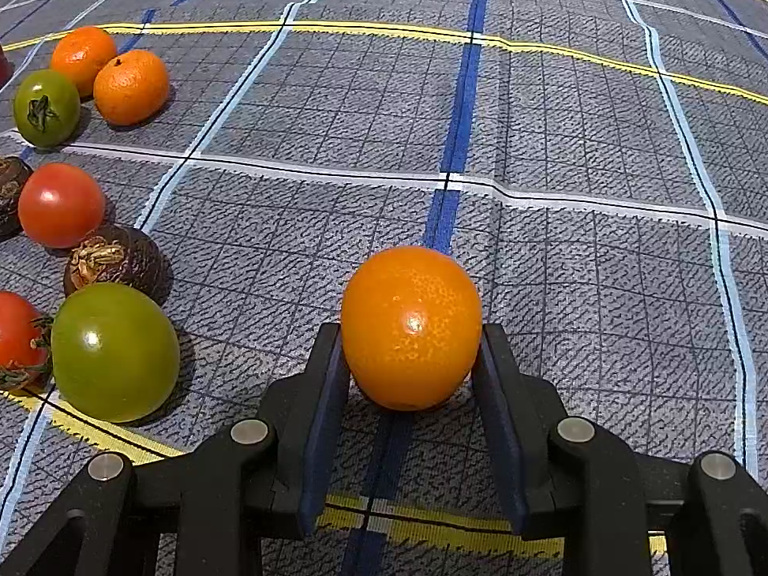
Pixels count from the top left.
**Question:** At what distance from the camera does the small orange located at (410, 305) appear in centimeters?
**Answer:** about 10.0 cm

**Question:** I'm about to grab the small orange located at (410, 305). How wide is it in centimeters?
**Answer:** about 3.0 cm

**Question:** Which one is closer up, the green fruit located at (112, 341) or the smooth orange located at (86, 49)?
**Answer:** the green fruit

